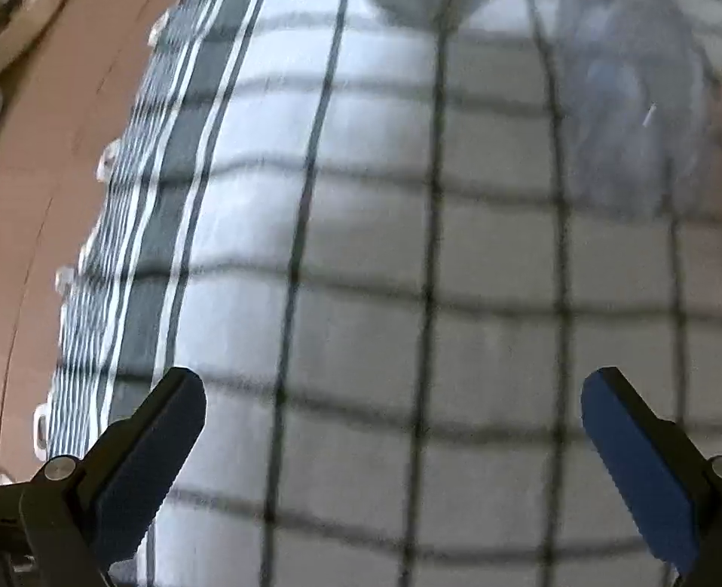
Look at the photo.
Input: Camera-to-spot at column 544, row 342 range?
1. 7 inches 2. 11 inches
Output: 1
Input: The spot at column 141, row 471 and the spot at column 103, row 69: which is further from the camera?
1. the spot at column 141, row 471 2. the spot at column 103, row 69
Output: 2
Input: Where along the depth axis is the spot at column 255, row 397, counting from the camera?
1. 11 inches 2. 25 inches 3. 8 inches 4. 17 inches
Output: 3
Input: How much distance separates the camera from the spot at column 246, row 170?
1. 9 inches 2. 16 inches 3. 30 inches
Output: 1
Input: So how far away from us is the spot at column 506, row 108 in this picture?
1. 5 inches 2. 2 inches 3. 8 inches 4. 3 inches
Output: 3
